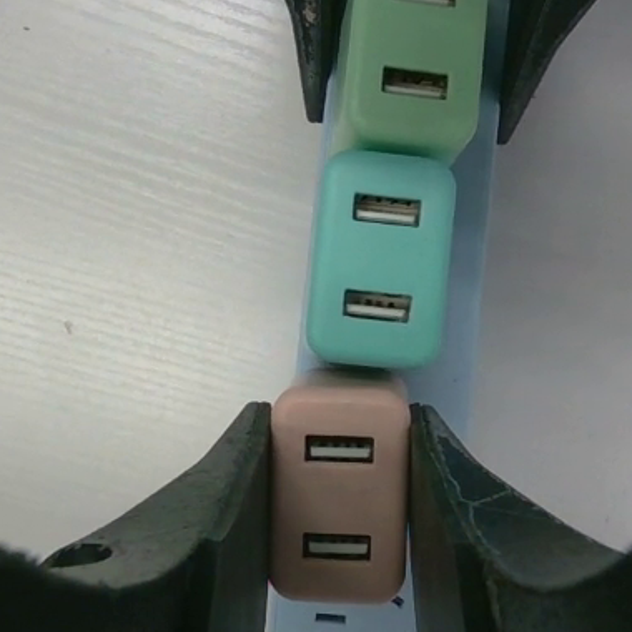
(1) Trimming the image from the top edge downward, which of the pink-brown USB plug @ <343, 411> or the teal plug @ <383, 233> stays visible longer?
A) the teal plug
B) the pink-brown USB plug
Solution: B
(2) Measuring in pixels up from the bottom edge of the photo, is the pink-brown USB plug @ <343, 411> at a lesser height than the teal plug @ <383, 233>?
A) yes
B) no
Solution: A
